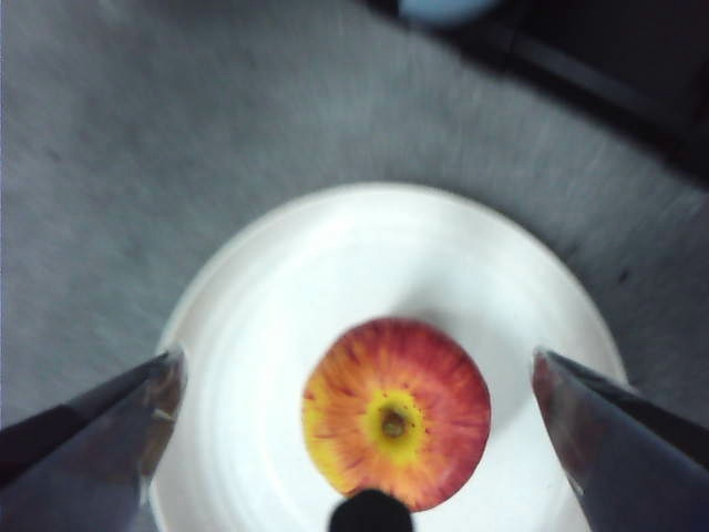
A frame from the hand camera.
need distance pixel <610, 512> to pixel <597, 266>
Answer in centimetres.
roughly 15.3 centimetres
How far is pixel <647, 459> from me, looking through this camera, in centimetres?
roughly 9.0 centimetres
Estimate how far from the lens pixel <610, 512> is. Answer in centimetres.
roughly 10.1 centimetres
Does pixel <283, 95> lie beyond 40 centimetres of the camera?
no
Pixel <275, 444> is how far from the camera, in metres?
roughly 0.233 metres
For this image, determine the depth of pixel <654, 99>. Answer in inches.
roughly 9.4 inches
